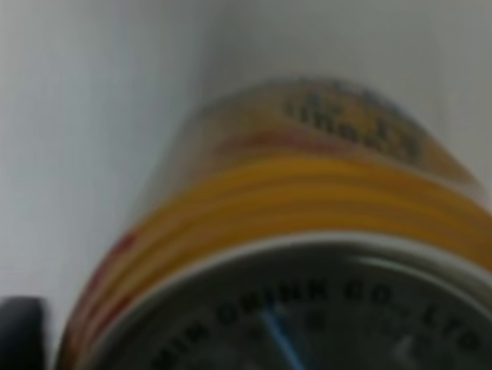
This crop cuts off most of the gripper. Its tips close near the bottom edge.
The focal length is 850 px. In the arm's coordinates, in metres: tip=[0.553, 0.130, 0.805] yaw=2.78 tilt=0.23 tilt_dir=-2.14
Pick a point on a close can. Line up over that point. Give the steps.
Close can: at (326, 225)
Where the gripper would land: (312, 355)
Gap right in the image ≈ -0.002 m
Gap up in the image ≈ 0.027 m
Image right, in the arm's axes = (cos(yaw), sin(yaw)) = (cos(2.78), sin(2.78)) = (-0.935, 0.354)
Image up, in the arm's axes = (-sin(yaw), cos(yaw)) = (-0.354, -0.935)
Move = gap right · image right + gap up · image up = -0.002 · (-0.935, 0.354) + 0.027 · (-0.354, -0.935) = (-0.008, -0.026) m
Target = tip + move = (0.553, 0.130) + (-0.008, -0.026) = (0.545, 0.104) m
Length of the move = √((-0.008)² + (-0.026)²) = 0.027 m
Already lined up (within 0.02 m)? 0.027 ≥ 0.02, so no
